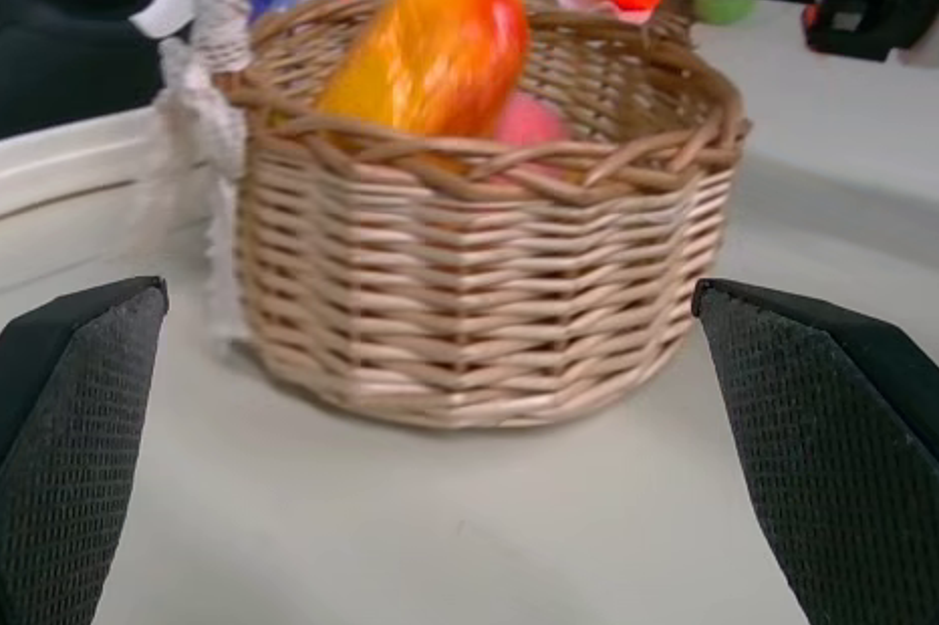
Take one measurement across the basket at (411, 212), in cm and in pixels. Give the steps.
Real size ≈ 14.7 cm
Edge pixels: (237, 206), (722, 225)
Apparent size = √((722 - 237)² + (225 - 206)²) = 485 px
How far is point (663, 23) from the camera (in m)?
0.313
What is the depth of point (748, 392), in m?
0.091
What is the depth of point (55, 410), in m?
0.069
